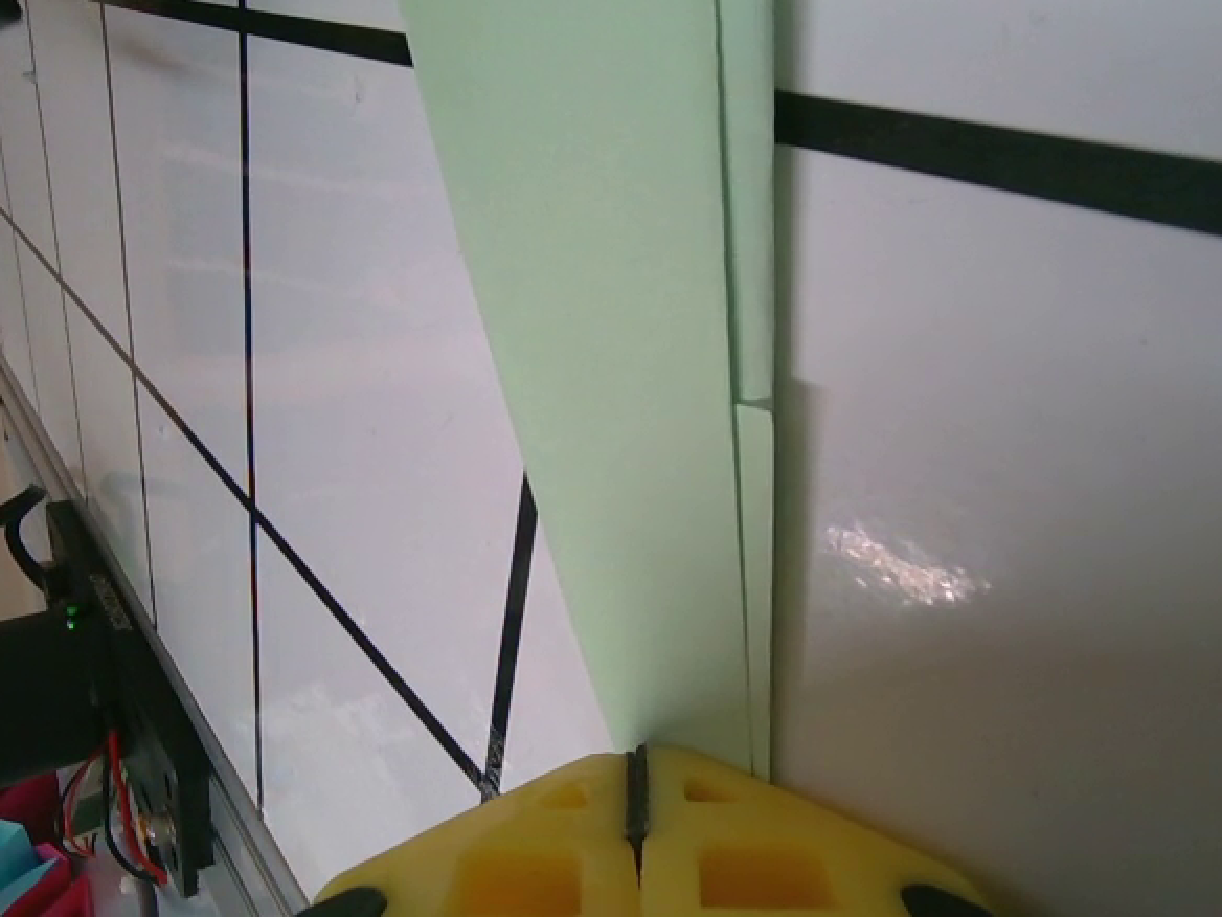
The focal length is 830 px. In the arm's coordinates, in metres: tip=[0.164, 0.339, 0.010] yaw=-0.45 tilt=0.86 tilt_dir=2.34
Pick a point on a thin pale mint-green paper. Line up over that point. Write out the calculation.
Thin pale mint-green paper: at (593, 109)
Going straight down, the gripper lands at: (667, 785)
Error right in the picture ≈ -0.003 m
Error up in the picture ≈ 0.073 m
Picture right, in the arm's axes = (cos(yaw), sin(yaw)) = (cos(-0.45), sin(-0.45)) = (0.900, -0.435)
Picture up, in the arm's axes = (-sin(yaw), cos(yaw)) = (0.435, 0.900)
Move = error right · picture right + error up · picture up = -0.003 · (0.900, -0.435) + 0.073 · (0.435, 0.900) = (0.029, 0.067) m
New position = tip + move = (0.164, 0.339) + (0.029, 0.067) = (0.193, 0.406) m
Distance to move = √(0.029² + 0.067²) = 0.073 m
Lined up before the move (within 0.02 m)? 0.073 ≥ 0.02, so no
